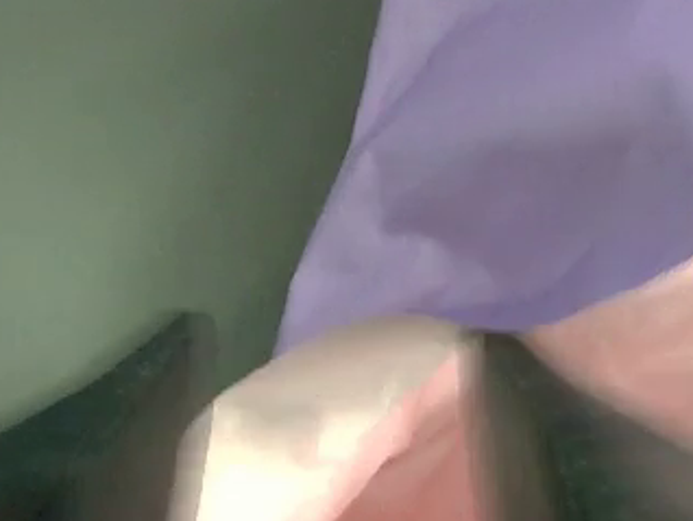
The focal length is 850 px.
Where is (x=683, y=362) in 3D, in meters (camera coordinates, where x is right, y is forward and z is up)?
(0.101, 0.258, -0.031)

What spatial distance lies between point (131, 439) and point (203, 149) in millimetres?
156

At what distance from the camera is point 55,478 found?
0.08 meters

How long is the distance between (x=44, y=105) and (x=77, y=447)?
0.558 ft

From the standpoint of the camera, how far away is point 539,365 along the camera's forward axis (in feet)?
0.38

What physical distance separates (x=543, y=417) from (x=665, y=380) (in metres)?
0.18

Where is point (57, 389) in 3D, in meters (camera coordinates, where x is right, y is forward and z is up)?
(-0.085, 0.250, -0.038)

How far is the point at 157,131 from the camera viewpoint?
0.779 ft

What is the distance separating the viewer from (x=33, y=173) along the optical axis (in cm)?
23.8

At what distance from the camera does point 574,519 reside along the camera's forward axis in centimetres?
7.6

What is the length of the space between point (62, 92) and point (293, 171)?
68 mm

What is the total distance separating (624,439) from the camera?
0.09 m

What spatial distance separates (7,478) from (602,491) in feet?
0.17

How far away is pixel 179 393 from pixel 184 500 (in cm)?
1.9

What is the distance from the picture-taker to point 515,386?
0.11m

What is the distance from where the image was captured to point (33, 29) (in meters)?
0.23

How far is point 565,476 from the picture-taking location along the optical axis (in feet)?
0.26

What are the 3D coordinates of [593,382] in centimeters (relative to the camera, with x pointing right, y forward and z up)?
(7.4, 25.7, -3.6)
